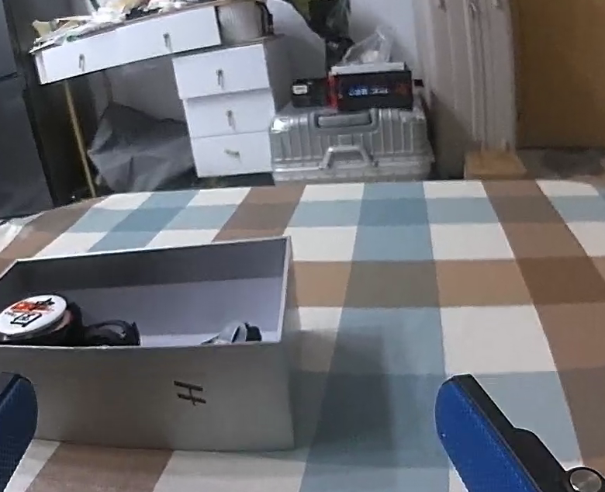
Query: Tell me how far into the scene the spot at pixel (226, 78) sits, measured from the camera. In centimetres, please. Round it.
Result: 156 cm or so.
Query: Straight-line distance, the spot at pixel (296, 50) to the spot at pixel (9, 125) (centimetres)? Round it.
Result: Somewhere around 127 cm.
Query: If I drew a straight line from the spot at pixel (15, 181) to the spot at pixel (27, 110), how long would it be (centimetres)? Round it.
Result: Roughly 36 cm.
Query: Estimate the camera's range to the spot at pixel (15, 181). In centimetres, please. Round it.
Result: Somewhere near 185 cm.
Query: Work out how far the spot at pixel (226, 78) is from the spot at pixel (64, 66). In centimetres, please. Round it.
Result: I get 68 cm.
